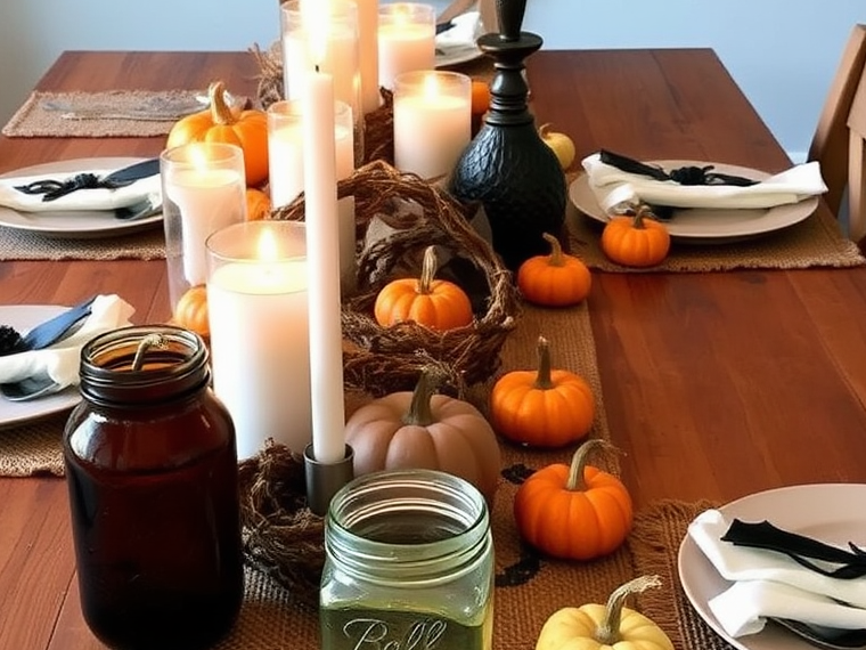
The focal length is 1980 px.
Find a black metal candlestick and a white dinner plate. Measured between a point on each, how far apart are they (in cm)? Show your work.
Black metal candlestick: pixel (508, 122), depth ≈ 164.3 cm
White dinner plate: pixel (707, 217), depth ≈ 182.0 cm
Gap across the image ≈ 20.4 cm
Depth gap = 182.0 - 164.3 = 17.7 cm
Straight-line distance = sqrt(gap across the image^2 + depth gap^2) = sqrt(20.4^2 + 17.7^2) = 27.0 cm
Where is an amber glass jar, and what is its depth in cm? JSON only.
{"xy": [154, 497], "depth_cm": 116.7}
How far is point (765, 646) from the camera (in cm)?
118.4
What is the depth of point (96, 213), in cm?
183.5
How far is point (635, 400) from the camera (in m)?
1.496
